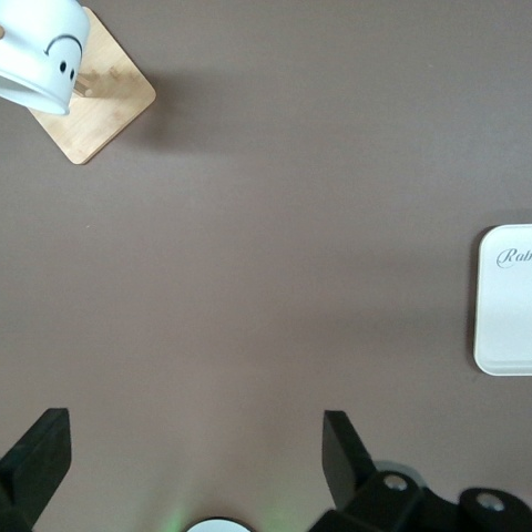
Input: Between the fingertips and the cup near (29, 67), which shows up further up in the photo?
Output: The cup near (29, 67).
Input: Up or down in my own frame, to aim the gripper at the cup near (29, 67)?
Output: up
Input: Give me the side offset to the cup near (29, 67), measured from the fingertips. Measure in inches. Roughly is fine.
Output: left 6
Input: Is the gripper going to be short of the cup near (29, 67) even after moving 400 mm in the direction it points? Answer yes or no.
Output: No.
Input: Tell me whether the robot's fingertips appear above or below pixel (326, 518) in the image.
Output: Above.
